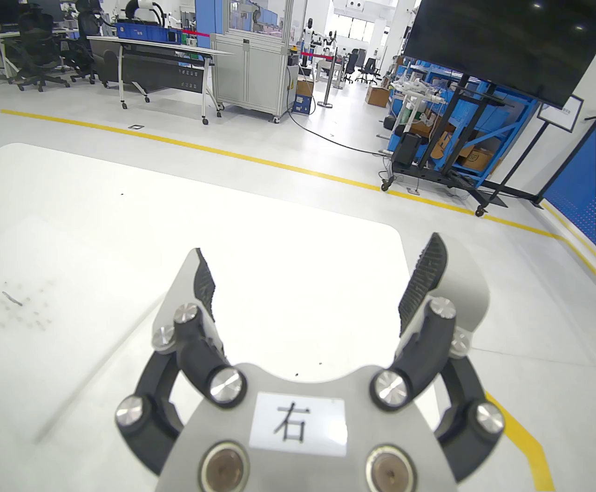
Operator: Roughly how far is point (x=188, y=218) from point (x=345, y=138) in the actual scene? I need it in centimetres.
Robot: 313 cm.
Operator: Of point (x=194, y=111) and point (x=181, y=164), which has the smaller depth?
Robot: Point (x=181, y=164).
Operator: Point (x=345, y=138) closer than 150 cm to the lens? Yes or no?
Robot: No.
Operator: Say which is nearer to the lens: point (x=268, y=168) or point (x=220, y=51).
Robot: Point (x=268, y=168).
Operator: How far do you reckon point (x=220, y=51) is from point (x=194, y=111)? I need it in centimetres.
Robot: 77 cm.
